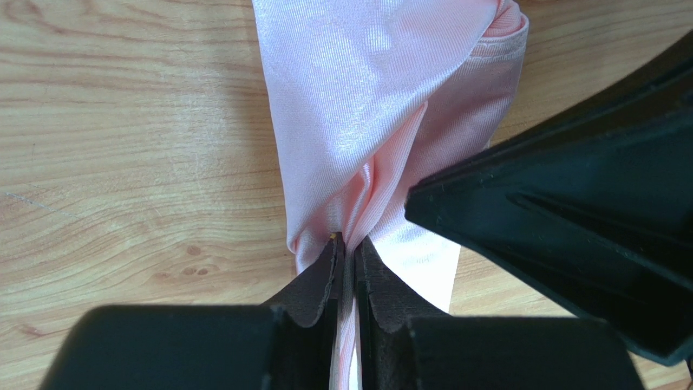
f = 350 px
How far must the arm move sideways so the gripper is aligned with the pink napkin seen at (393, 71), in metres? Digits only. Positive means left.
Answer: -0.015
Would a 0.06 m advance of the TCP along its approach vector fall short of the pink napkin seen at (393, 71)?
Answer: no
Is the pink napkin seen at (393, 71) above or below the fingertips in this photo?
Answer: above
